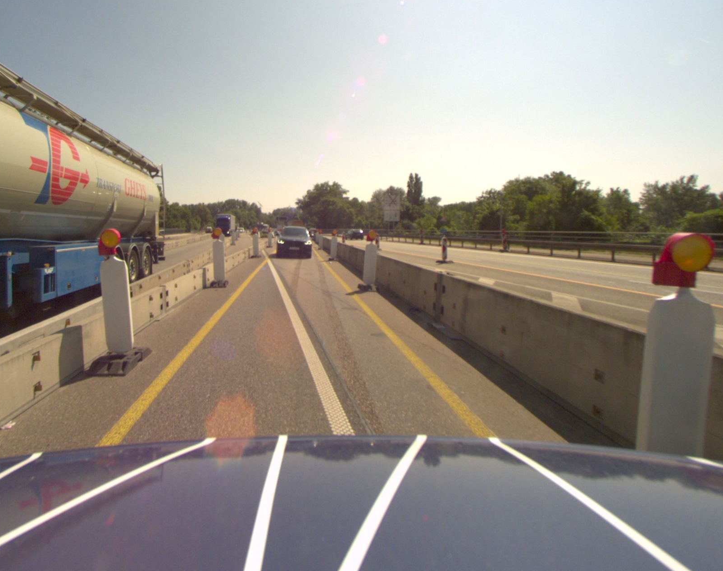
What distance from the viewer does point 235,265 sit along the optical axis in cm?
1518

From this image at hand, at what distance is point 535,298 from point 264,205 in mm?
69394

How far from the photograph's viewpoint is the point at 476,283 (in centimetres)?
1435

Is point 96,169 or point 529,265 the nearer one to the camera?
point 96,169

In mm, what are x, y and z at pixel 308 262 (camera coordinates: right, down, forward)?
(-2617, -1076, 19074)

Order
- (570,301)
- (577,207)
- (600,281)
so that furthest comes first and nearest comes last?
(577,207), (600,281), (570,301)

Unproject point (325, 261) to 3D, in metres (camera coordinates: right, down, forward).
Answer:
(-1.89, -1.16, 19.94)

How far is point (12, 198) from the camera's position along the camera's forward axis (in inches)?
186

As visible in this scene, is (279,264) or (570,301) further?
(279,264)

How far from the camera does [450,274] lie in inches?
655

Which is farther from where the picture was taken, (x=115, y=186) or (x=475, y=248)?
(x=475, y=248)

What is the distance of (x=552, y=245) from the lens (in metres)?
25.5

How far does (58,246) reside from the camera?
742 centimetres

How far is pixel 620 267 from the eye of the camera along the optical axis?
19170 mm

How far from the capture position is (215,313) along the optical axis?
7.81m

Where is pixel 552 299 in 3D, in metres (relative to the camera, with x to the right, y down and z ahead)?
(4.58, 0.27, 11.51)

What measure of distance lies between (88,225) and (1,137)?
334 cm

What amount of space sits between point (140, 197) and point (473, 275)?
465 inches

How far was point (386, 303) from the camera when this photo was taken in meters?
9.80

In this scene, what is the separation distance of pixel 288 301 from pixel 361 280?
4676 millimetres

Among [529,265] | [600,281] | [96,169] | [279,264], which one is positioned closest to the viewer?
[96,169]

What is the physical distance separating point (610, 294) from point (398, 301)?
6161mm

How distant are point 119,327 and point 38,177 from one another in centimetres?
311
